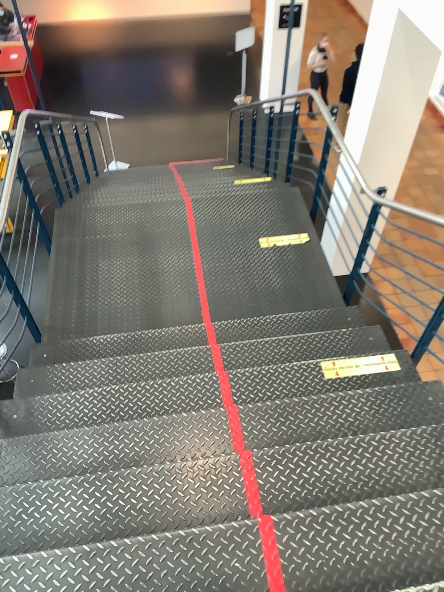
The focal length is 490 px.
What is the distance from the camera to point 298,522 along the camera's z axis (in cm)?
161

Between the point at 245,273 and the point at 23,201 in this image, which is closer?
the point at 23,201

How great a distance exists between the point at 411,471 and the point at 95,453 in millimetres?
1283

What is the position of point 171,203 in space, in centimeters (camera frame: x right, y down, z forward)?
(-45, -78, 439)

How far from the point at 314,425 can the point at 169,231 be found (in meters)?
2.34

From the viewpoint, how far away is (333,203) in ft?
12.4

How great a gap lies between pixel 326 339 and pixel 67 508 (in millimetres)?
1733

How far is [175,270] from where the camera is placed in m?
3.75

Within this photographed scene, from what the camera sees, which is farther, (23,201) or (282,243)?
(282,243)

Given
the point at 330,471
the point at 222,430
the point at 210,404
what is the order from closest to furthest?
the point at 330,471, the point at 222,430, the point at 210,404

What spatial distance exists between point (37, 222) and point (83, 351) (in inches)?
46.0

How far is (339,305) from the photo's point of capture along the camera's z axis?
3.41 m

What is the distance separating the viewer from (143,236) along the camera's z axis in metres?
4.02

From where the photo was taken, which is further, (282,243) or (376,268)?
(282,243)

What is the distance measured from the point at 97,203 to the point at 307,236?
1.95m

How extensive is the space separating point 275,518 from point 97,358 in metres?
1.60

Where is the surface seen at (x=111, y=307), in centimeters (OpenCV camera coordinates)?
(-79, 13, 351)

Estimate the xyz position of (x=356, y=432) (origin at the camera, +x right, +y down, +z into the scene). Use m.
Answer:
(0.58, 0.61, 2.08)

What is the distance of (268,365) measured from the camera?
2.68m

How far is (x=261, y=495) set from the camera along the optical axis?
1807mm

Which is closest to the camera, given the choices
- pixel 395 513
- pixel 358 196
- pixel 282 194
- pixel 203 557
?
pixel 203 557

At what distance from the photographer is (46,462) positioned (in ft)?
6.74

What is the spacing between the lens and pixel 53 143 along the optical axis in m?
4.67
